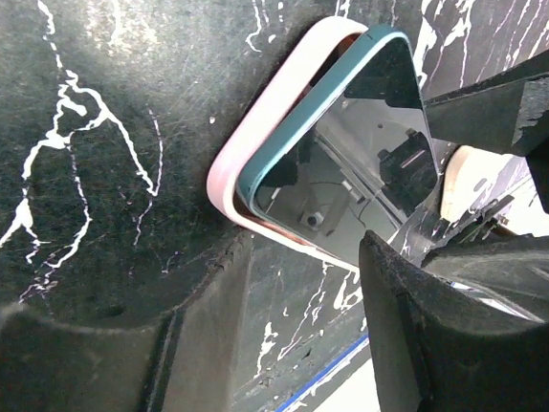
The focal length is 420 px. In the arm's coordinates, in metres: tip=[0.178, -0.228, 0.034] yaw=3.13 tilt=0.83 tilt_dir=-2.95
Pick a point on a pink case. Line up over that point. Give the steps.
Pink case: at (271, 111)
Going straight down, the gripper lands at: (303, 235)
Offset right in the picture: about -0.002 m
Offset up in the picture: about 0.048 m
Picture right, in the arm's axes = (cos(yaw), sin(yaw)) = (cos(3.13), sin(3.13)) = (-1.000, 0.012)
Picture up, in the arm's axes = (-sin(yaw), cos(yaw)) = (-0.012, -1.000)
Move = offset right * picture right + offset up * picture up = -0.002 * (-1.000, 0.012) + 0.048 * (-0.012, -1.000) = (0.001, -0.048) m
New position = tip + move = (0.178, -0.228) + (0.001, -0.048) = (0.179, -0.276) m
Distance to move = sqrt(0.001^2 + (-0.048)^2) = 0.048 m
Lined up before moving (within 0.02 m)? 0.048 >= 0.02, so no
